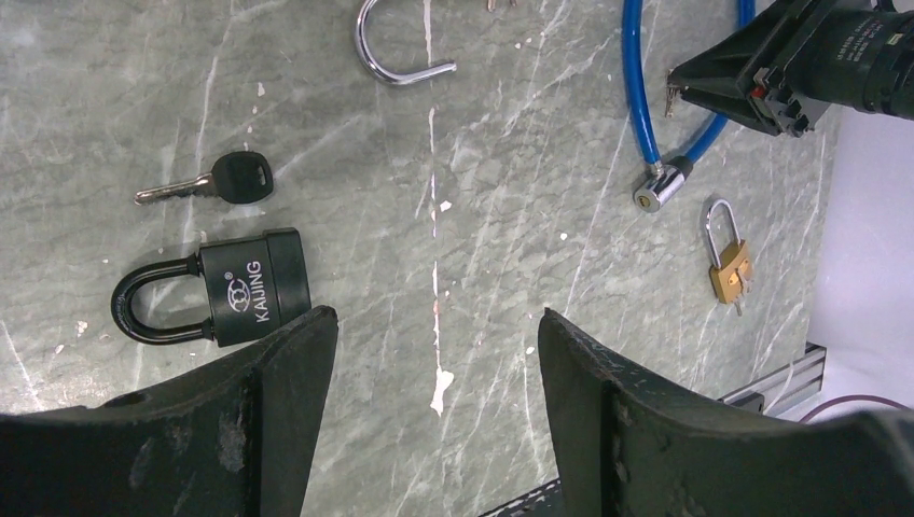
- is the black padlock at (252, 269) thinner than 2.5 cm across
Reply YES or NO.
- NO.
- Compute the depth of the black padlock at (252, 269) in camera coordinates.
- 23.0 cm.
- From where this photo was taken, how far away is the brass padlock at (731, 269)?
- 48.8 cm.
